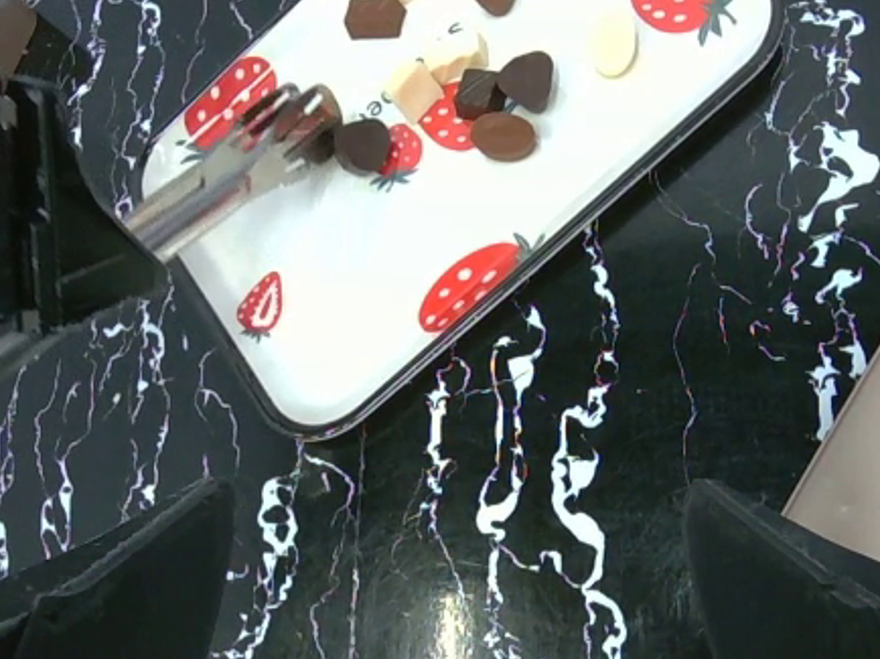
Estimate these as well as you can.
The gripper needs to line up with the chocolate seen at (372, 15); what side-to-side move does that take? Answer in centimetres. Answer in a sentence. The left/right displacement of the chocolate seen at (372, 15) relative to the tool tip is 5.4 centimetres left.
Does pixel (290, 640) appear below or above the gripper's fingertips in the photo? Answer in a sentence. Pixel (290, 640) appears below the gripper's fingertips in the photo.
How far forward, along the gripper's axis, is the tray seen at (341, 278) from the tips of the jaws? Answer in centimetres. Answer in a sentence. The forward offset of the tray seen at (341, 278) from the gripper's fingertips along the gripper's pointing direction is 27.1 centimetres.
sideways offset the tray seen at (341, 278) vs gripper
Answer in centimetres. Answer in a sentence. Measured left/right from the fingertips, the tray seen at (341, 278) sits 6.9 centimetres left.
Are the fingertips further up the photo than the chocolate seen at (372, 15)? No.
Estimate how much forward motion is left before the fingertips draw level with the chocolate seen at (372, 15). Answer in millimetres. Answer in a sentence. The forward distance from the fingertips along the approach axis to the chocolate seen at (372, 15) is 419 millimetres.
